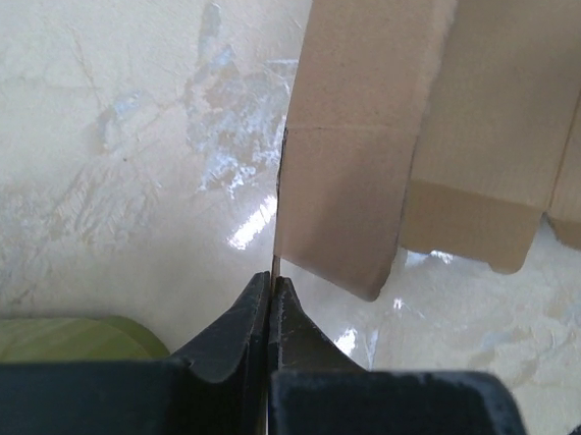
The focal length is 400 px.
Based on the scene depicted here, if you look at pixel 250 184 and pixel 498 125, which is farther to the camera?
pixel 250 184

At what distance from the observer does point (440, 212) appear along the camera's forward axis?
20.6 centimetres

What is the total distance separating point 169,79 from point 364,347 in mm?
212

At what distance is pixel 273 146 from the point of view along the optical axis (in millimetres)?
247

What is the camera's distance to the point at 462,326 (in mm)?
238

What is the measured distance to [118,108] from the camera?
0.870 ft

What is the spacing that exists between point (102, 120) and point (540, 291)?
0.973ft

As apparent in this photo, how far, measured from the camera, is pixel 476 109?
0.207 meters

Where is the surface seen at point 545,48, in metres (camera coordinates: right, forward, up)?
(0.132, 0.202, 0.088)

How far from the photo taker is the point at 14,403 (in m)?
0.031

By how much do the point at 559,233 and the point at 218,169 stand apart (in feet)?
0.639

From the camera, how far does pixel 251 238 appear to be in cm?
25.8

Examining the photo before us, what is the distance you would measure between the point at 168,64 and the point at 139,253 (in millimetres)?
128

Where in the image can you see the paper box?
(350, 172)

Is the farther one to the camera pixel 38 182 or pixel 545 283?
pixel 38 182

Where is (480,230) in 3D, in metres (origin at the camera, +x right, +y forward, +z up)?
(0.098, 0.204, -0.007)

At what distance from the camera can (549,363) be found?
231 millimetres

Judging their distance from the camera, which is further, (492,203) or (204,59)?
(204,59)
